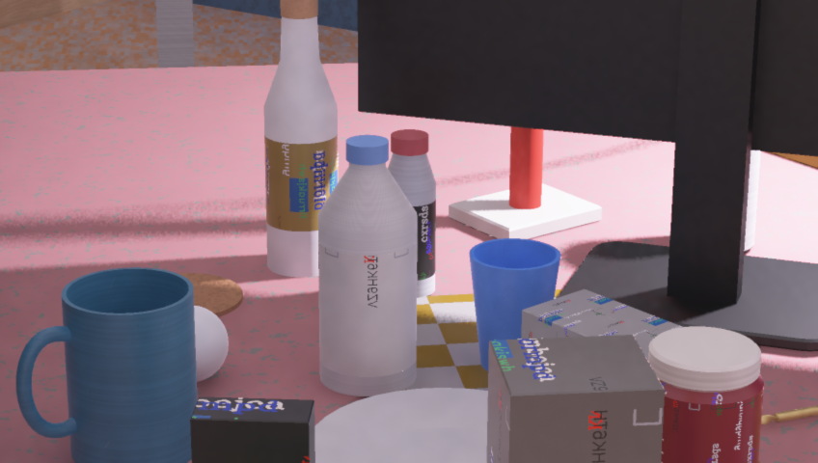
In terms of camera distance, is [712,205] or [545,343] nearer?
[545,343]

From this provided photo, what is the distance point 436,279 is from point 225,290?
0.573ft

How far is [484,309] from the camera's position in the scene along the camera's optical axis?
1373 millimetres

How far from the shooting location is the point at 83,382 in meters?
1.224

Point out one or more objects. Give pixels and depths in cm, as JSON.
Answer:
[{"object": "bottle", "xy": [298, 145], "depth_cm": 154.0}, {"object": "cup", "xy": [509, 285], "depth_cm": 135.4}]

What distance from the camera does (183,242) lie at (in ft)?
5.434

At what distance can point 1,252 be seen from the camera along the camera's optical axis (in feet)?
5.353

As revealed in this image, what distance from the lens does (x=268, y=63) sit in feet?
15.976

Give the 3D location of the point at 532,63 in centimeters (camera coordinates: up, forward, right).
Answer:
(13.3, 151.2, 9.8)

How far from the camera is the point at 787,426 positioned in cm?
131.3

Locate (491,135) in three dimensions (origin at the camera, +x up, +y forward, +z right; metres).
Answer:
(0.099, 1.963, 0.085)

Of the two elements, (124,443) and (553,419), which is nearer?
(553,419)

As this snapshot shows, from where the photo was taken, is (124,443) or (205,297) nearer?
(124,443)

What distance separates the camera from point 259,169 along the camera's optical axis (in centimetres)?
185.3

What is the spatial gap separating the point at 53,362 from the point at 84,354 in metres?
0.204

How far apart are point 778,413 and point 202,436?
43.2cm

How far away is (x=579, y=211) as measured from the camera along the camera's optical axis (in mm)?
1694

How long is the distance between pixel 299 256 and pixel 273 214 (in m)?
0.040
